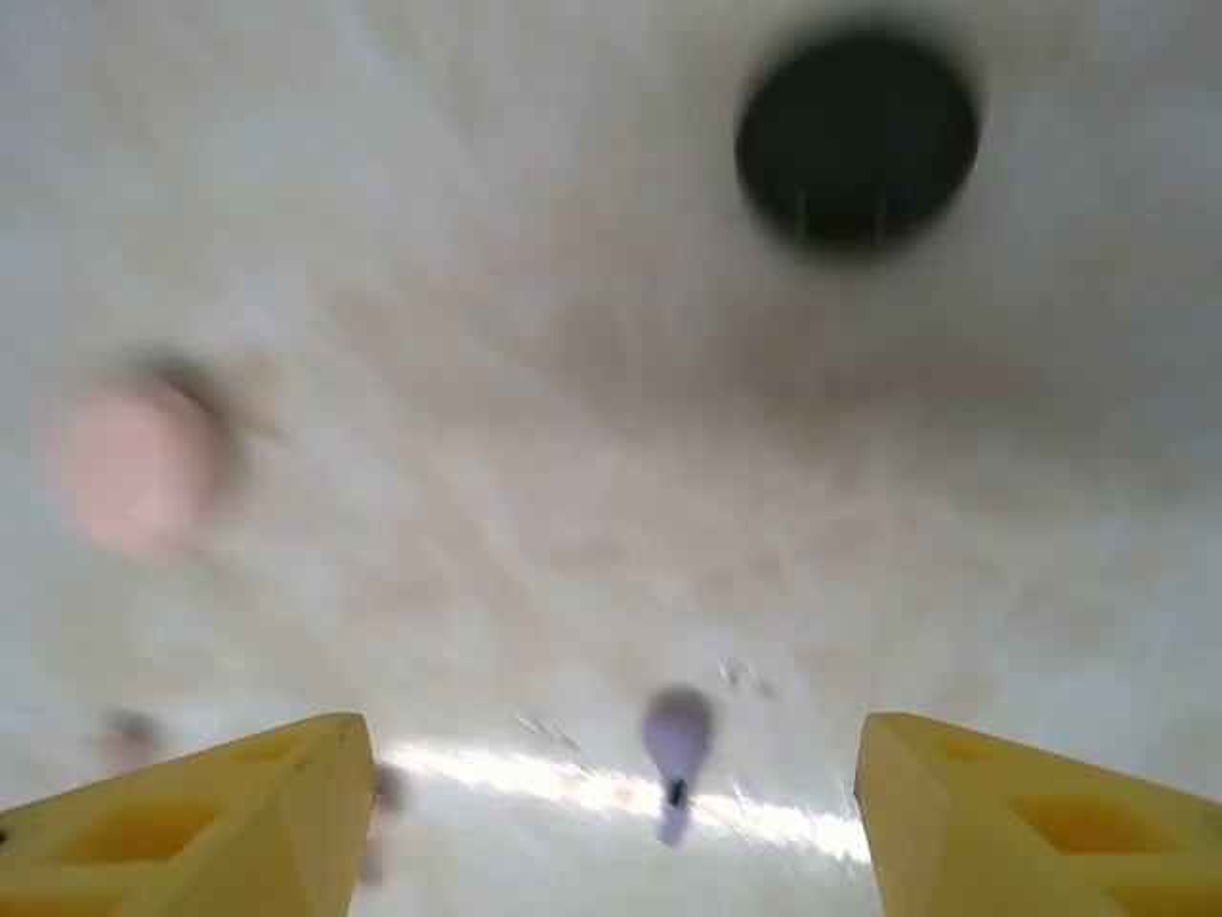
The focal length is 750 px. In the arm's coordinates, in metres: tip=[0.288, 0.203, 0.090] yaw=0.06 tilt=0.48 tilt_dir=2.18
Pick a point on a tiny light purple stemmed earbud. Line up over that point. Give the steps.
Tiny light purple stemmed earbud: at (676, 730)
Where the gripper would land: (711, 597)
Error right in the picture ≈ -0.008 m
Error up in the picture ≈ -0.034 m
Picture right, in the arm's axes = (cos(yaw), sin(yaw)) = (cos(0.06), sin(0.06)) = (0.998, 0.060)
Picture up, in the arm's axes = (-sin(yaw), cos(yaw)) = (-0.060, 0.998)
Move = error right × picture right + error up × picture up = -0.008 × (0.998, 0.060) + (-0.034) × (-0.060, 0.998) = (-0.006, -0.034) m
New position = tip + move = (0.288, 0.203) + (-0.006, -0.034) = (0.282, 0.169) m
Length of the move = √((-0.006)² + (-0.034)²) = 0.035 m
Already lined up (within 0.02 m)? 0.035 ≥ 0.02, so no
